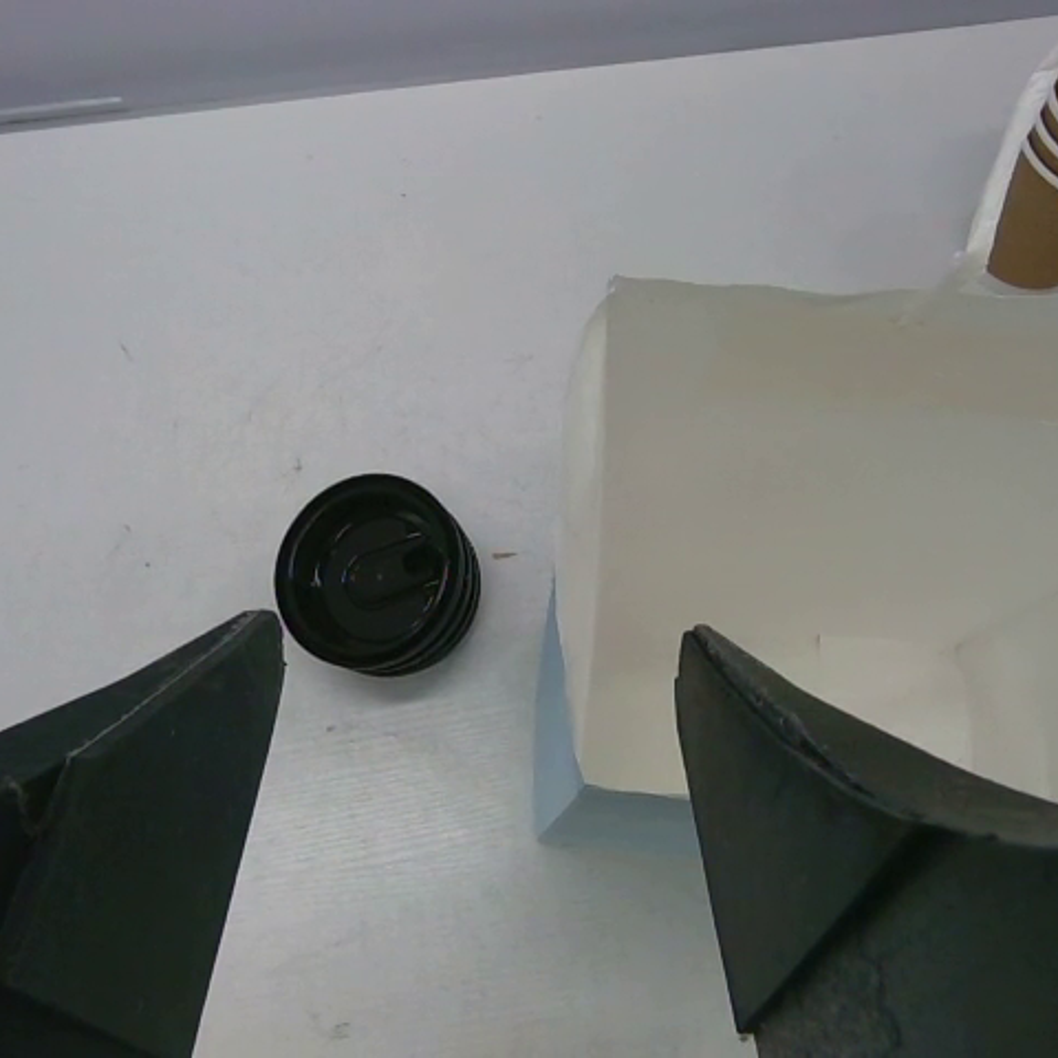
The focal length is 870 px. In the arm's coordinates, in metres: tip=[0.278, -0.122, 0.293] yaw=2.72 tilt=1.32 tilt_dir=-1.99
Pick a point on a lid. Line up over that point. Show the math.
Lid: at (373, 571)
Going straight down, the gripper lands at: (489, 831)
Offset right in the picture: about -0.057 m
Offset up in the picture: about 0.109 m
Picture right, in the arm's axes = (cos(yaw), sin(yaw)) = (cos(2.72), sin(2.72)) = (-0.912, 0.409)
Picture up, in the arm's axes = (-sin(yaw), cos(yaw)) = (-0.409, -0.912)
Move = offset right * picture right + offset up * picture up = -0.057 * (-0.912, 0.409) + 0.109 * (-0.409, -0.912) = (0.007, -0.123) m
New position = tip + move = (0.278, -0.122) + (0.007, -0.123) = (0.285, -0.245) m
Distance to move = sqrt(0.007^2 + (-0.123)^2) = 0.123 m
Lined up before the move (within 0.02 m)? 0.123 >= 0.02, so no
